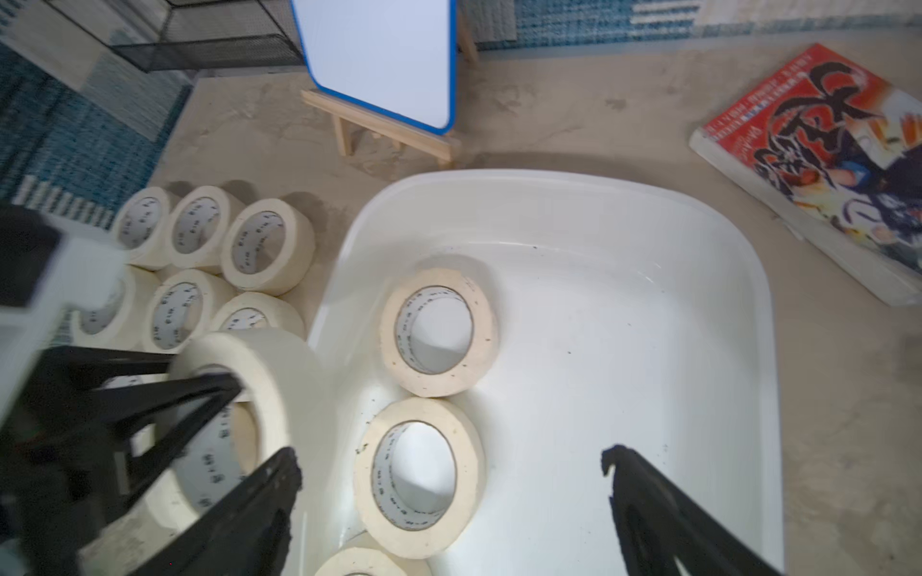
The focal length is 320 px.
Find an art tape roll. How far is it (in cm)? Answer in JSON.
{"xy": [267, 250], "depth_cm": 46.4}
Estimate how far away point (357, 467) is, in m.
0.296
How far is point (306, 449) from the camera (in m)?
0.187
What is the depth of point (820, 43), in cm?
32.1
